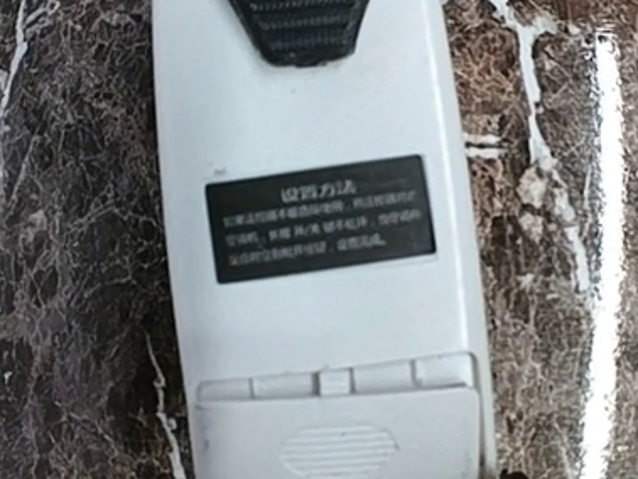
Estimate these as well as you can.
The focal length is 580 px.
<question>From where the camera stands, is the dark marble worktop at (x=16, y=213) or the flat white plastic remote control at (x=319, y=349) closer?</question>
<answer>The flat white plastic remote control</answer>
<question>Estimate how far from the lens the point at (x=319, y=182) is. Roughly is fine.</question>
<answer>9 centimetres</answer>
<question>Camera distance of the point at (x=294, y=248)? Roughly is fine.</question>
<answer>9 centimetres</answer>
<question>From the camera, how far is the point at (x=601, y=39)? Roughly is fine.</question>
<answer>20 centimetres</answer>
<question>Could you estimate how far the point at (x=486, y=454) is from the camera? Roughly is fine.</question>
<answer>9 centimetres</answer>
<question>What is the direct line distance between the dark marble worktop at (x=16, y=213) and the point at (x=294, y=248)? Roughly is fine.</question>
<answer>20 centimetres</answer>
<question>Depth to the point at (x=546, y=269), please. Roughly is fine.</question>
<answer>20 centimetres</answer>
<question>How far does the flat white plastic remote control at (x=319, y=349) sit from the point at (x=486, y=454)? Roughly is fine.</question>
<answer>3 centimetres</answer>
